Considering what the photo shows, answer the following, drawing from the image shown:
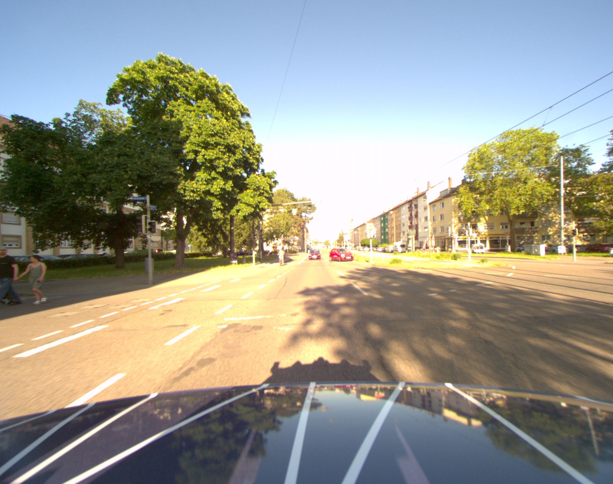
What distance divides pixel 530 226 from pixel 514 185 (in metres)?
15.1

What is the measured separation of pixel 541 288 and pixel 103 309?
13973mm

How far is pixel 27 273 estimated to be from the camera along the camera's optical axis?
820cm

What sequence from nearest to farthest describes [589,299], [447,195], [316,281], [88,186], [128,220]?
[589,299]
[316,281]
[88,186]
[128,220]
[447,195]

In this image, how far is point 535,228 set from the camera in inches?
1990

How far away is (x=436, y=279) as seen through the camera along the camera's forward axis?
38.2 feet

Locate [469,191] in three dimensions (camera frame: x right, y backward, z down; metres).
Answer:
(31.37, -50.19, -9.61)

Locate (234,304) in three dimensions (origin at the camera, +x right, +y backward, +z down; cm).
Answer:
(-218, -802, 190)

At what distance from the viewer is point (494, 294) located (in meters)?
8.01

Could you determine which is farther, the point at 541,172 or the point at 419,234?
the point at 419,234

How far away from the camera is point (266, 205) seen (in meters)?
19.3

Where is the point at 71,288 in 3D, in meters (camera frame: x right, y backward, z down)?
(-10.60, -12.15, 2.10)

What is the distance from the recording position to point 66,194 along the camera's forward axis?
590 inches

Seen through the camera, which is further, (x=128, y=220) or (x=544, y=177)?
(x=544, y=177)

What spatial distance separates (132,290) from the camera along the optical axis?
461 inches

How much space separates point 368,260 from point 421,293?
59.6 feet

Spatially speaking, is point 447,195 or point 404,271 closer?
point 404,271

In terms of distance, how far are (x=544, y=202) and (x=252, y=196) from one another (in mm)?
54985

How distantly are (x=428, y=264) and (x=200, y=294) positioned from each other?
1675 cm

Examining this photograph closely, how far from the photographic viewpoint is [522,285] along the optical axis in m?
9.44

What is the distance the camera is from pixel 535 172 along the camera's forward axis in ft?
133

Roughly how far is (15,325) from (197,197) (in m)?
10.3

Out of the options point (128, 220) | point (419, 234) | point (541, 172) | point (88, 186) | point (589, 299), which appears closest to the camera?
point (589, 299)
